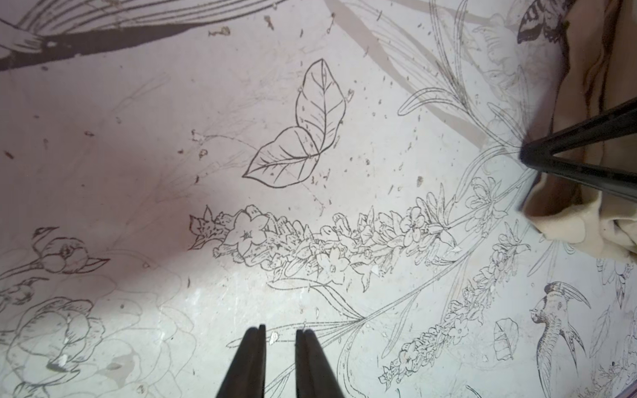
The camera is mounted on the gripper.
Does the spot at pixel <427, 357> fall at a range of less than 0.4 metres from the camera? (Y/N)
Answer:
Y
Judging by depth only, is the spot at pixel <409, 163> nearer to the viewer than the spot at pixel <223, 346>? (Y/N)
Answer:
N
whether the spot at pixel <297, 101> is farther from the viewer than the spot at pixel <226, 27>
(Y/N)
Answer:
Y
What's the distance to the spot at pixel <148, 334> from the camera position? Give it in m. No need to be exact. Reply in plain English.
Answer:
Roughly 0.11 metres.
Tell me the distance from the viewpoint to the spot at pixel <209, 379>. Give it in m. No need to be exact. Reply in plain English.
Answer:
Around 0.13 metres.
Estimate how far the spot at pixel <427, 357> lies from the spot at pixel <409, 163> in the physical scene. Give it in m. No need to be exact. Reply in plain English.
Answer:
Straight line: 0.13 metres.
